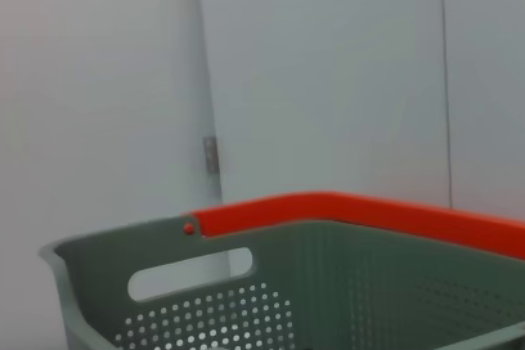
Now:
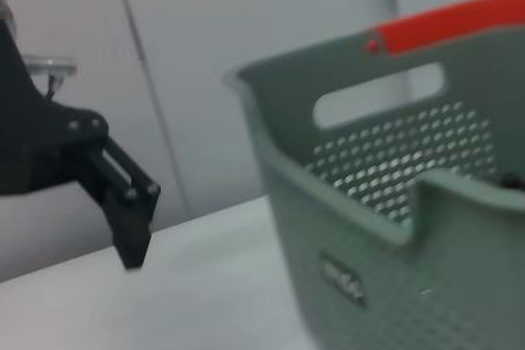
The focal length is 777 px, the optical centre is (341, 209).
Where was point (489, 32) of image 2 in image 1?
[293, 225]
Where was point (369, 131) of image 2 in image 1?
[181, 306]
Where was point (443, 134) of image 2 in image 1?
[249, 311]
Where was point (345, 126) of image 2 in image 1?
[158, 300]
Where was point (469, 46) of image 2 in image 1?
[275, 235]
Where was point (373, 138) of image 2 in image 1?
[184, 312]
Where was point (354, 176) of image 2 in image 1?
[162, 348]
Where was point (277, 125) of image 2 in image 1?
[90, 296]
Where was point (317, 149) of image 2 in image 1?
[128, 321]
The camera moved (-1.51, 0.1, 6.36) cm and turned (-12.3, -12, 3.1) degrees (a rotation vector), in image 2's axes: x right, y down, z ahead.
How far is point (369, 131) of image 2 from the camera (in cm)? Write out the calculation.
In image 1: (181, 306)
Lens distortion: small
With the camera's turn undone = (181, 306) rotated by (12.3, 12, -3.1) degrees = (348, 142)
Disparity in x = 348 − 369 = -21 px
Pixels from centre = 348 − 341 = 7 px
Depth = (focal length × move right − pixels from centre × move ahead) / disparity = (777 × (-1.51) − 7 × 6.36) / (-21) = (-1173.27 − 44.52) / (-21) = -1217.79 / (-21) = 58.0 cm
